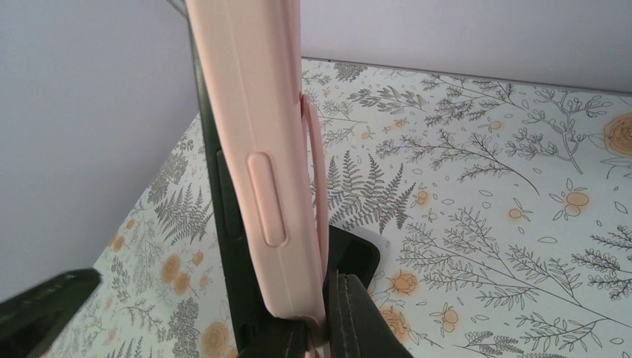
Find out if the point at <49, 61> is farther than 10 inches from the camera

Yes

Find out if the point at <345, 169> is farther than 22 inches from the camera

No

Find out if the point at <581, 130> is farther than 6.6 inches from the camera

Yes

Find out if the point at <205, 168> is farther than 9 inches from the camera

Yes

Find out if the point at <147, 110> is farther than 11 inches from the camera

Yes

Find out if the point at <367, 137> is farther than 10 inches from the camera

Yes

